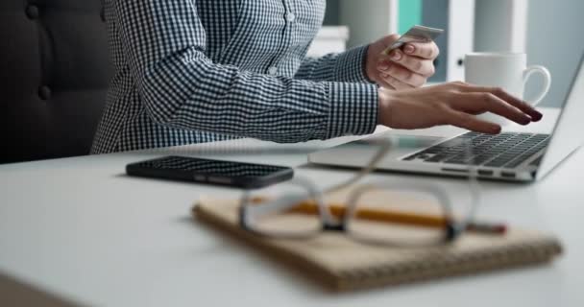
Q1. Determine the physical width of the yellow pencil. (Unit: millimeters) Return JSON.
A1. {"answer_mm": 7}

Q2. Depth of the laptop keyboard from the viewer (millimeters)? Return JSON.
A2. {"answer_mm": 944}

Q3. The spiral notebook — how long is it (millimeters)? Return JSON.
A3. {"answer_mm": 210}

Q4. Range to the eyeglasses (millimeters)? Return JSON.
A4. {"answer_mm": 645}

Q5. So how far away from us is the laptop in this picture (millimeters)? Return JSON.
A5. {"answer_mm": 963}

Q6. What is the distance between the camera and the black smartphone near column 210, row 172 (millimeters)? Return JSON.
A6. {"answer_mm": 843}

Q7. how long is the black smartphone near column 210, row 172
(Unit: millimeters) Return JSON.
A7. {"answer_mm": 136}

